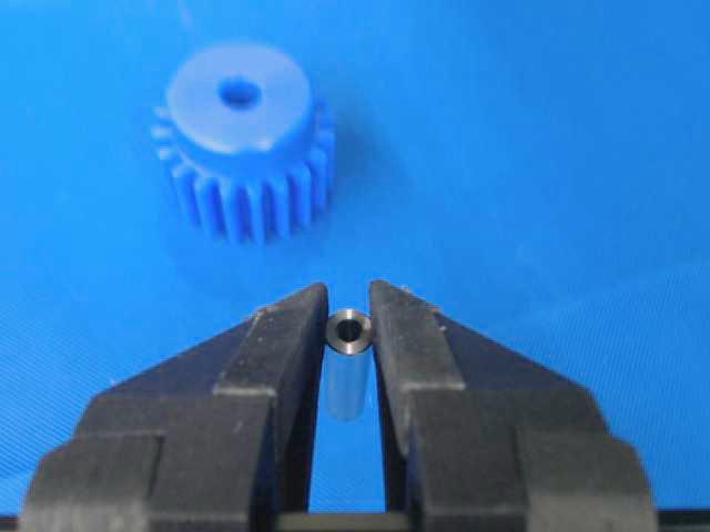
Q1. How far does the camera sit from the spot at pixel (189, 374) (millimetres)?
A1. 103

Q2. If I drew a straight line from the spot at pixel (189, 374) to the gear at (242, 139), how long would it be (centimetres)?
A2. 14.1

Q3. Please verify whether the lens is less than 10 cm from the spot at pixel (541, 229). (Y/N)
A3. N.

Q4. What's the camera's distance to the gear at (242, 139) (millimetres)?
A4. 231

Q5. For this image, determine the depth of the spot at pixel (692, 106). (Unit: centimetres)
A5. 31.1

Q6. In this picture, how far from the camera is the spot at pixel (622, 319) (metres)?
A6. 0.255

